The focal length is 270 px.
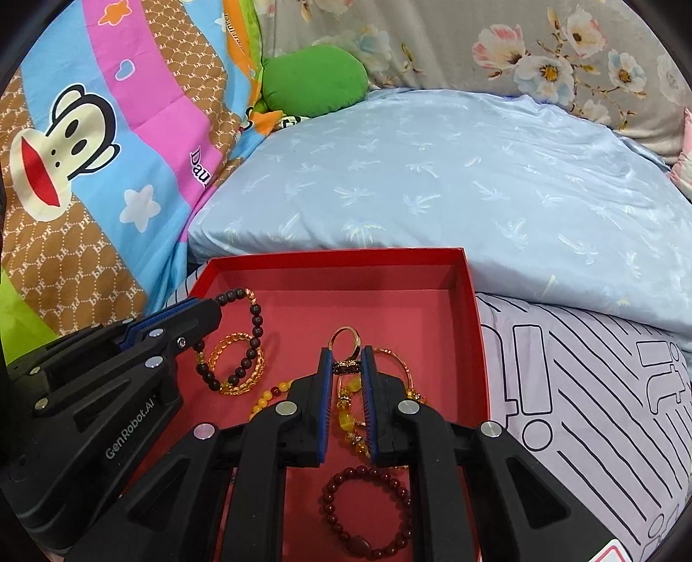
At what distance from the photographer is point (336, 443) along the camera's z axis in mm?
162

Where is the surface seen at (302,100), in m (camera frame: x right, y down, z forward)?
(-0.130, -0.552, 0.624)

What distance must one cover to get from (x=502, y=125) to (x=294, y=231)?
542mm

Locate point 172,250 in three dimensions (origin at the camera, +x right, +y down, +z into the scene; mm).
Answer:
(-256, -60, 331)

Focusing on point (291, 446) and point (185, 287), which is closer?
point (291, 446)

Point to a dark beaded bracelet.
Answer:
(247,333)

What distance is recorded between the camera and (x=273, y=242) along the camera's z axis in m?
0.283

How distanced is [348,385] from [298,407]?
4.57 inches

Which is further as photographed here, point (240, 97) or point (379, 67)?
point (379, 67)

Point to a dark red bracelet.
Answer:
[368, 510]

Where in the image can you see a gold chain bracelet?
(236, 368)

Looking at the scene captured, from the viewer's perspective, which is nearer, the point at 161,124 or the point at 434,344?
the point at 434,344

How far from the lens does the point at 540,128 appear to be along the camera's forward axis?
0.432 m

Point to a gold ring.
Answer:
(344, 342)

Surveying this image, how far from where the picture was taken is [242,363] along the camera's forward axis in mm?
199

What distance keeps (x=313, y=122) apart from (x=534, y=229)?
2.032 ft

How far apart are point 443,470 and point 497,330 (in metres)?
0.177

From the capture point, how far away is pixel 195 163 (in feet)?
1.146

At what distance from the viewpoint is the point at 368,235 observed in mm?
246

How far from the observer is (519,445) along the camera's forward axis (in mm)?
53

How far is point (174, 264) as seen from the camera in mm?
332
